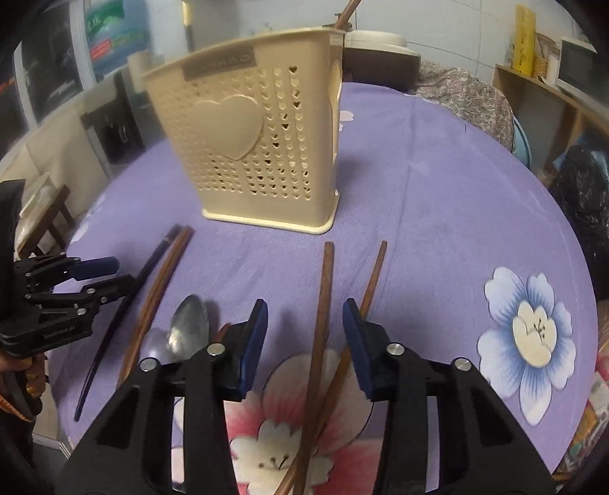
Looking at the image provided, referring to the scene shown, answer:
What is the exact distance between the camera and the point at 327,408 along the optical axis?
0.114 m

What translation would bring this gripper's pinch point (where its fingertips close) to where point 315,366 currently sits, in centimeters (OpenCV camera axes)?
(0.5, 3.8, 0.2)

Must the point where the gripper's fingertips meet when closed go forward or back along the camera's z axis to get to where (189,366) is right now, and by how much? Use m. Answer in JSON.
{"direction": "back", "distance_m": 0.063}

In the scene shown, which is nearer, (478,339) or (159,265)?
(478,339)

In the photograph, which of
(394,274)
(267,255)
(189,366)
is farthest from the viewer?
(267,255)

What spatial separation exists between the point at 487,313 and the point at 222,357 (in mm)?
182

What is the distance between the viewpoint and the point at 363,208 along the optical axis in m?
0.214

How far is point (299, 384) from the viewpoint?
0.125 m

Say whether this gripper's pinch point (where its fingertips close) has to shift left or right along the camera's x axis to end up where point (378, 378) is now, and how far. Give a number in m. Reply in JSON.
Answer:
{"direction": "right", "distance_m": 0.024}

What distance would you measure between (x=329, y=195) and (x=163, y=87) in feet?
0.505

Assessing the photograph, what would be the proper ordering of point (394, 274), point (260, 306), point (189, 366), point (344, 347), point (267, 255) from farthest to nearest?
point (267, 255) > point (394, 274) > point (344, 347) > point (260, 306) > point (189, 366)

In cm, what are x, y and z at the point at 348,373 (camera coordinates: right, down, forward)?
(2.6, 7.8, 12.7)

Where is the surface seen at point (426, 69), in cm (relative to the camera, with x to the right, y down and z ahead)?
(43.1, -62.5, 56.7)

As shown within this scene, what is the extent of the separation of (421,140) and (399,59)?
398mm

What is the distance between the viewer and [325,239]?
194 millimetres

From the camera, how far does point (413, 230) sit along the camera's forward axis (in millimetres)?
192

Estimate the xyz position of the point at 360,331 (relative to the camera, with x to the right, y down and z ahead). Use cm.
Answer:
(2.3, 3.6, 9.1)

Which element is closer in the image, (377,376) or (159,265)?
(377,376)

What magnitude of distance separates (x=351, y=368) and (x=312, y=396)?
0.030 meters

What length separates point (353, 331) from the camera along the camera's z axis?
96 millimetres

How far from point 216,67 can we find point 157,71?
51 millimetres

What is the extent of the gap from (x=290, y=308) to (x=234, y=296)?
4.4 cm

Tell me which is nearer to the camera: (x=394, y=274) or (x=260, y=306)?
(x=260, y=306)

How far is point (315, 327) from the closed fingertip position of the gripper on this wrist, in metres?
0.026

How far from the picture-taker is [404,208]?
0.210 meters

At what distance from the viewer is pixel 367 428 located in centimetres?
10.3

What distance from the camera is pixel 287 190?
0.562 ft
